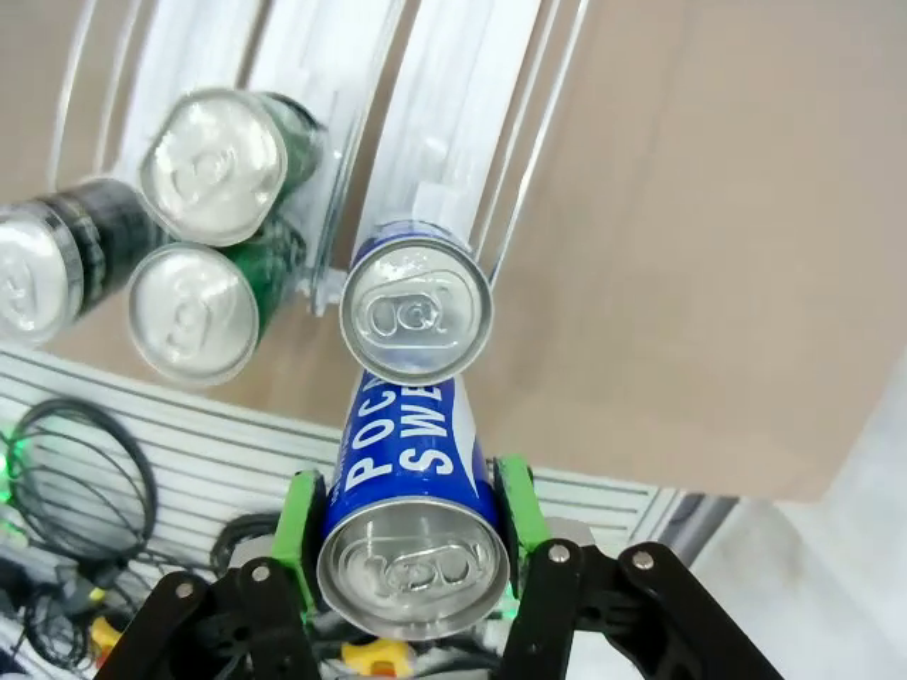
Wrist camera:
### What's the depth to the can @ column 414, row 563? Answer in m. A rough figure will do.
0.12 m

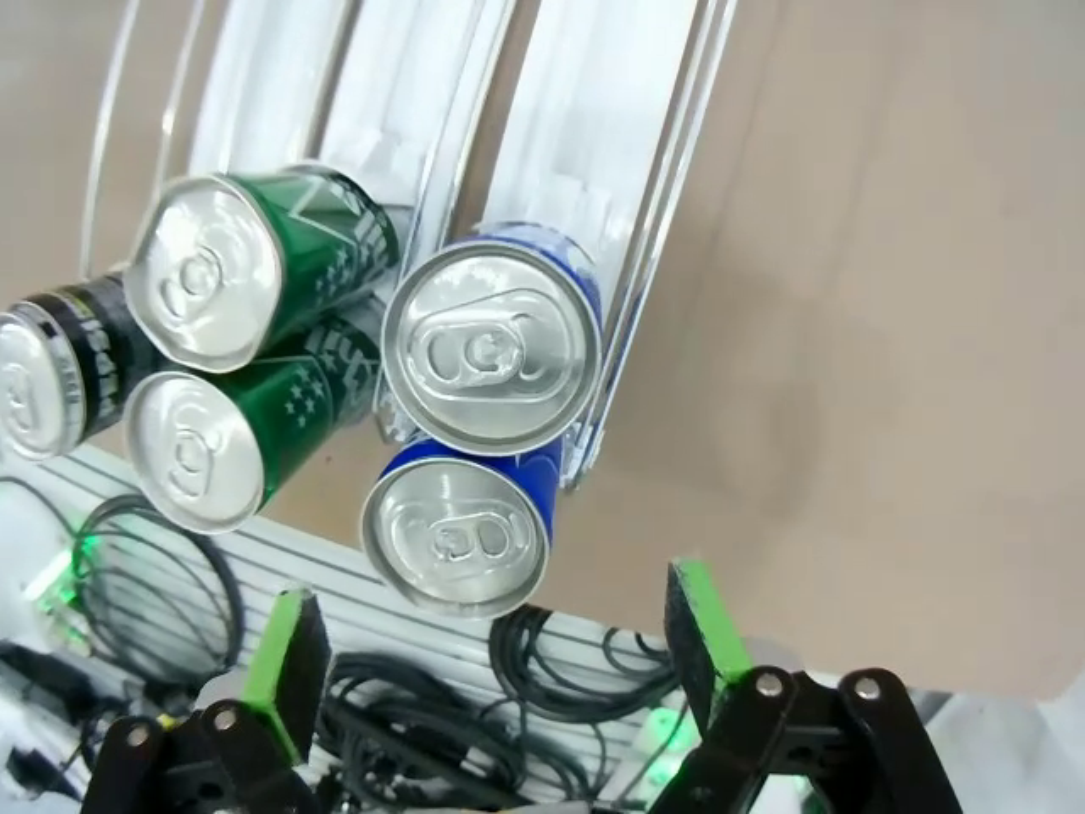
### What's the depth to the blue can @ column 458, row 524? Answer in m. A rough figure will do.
0.16 m

